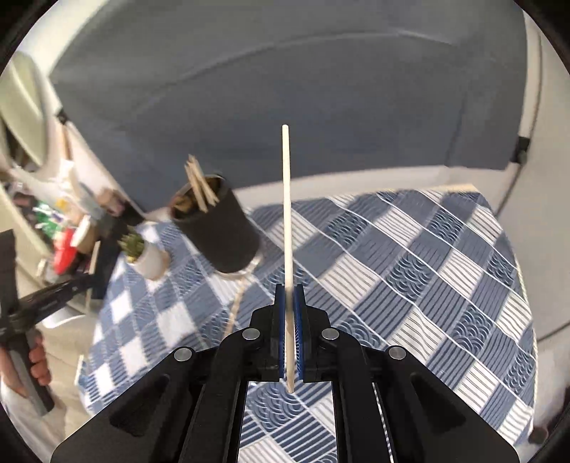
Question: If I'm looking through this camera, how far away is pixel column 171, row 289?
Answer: 42.0 cm

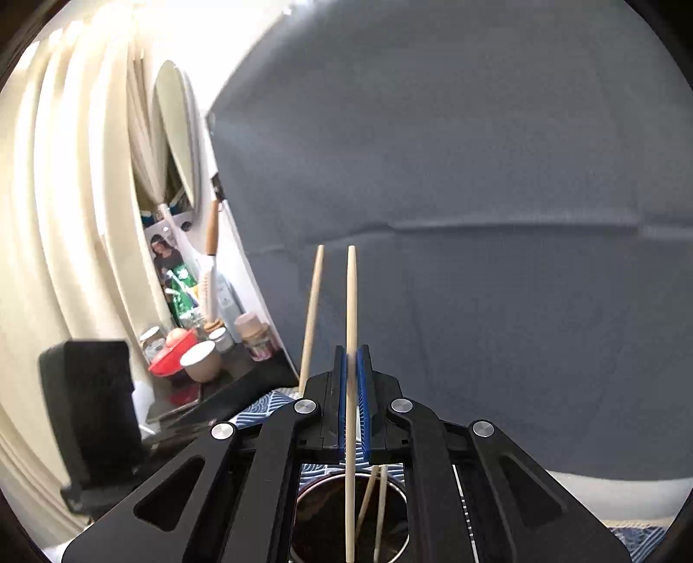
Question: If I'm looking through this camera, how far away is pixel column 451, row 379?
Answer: 26.4 cm

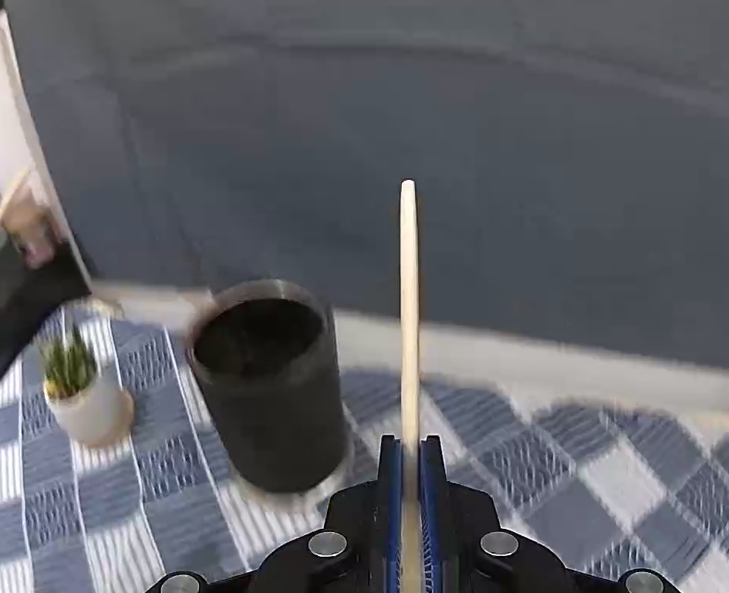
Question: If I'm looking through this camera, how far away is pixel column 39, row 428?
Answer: 44.3 cm

